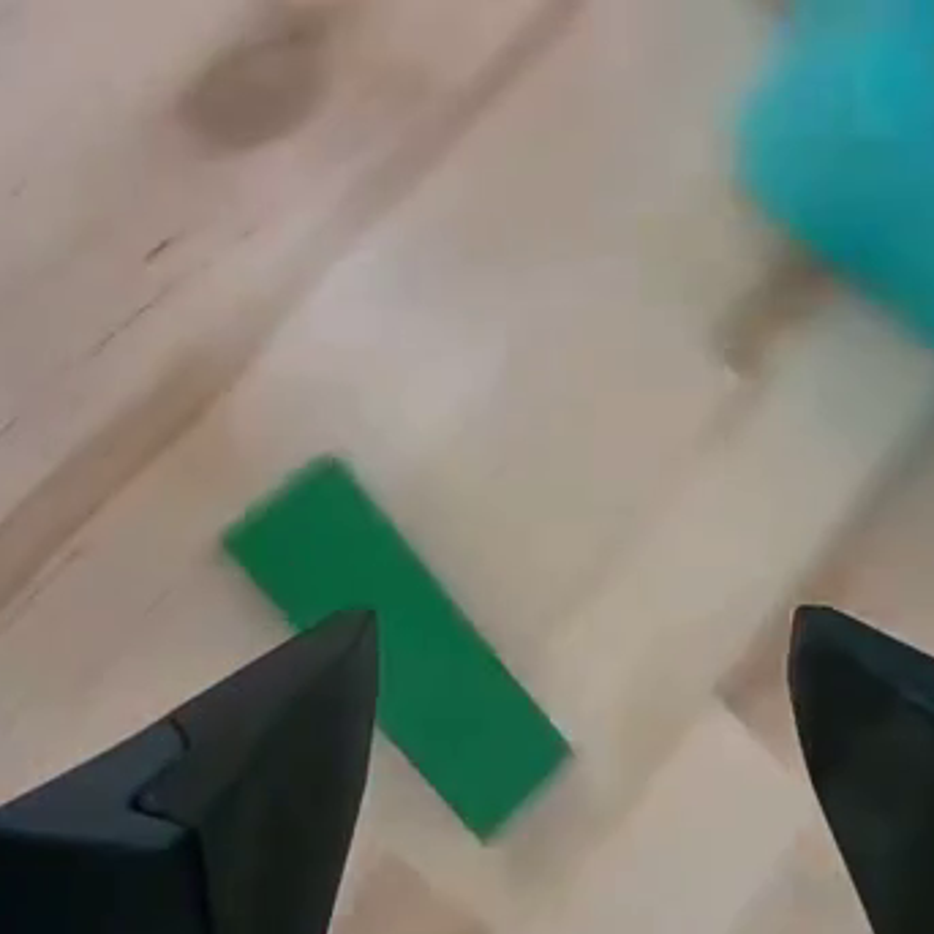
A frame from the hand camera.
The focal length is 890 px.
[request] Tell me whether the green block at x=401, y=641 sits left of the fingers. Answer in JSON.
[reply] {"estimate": true}
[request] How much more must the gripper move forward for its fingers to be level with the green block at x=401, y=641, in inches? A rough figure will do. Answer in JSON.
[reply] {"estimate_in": 2}
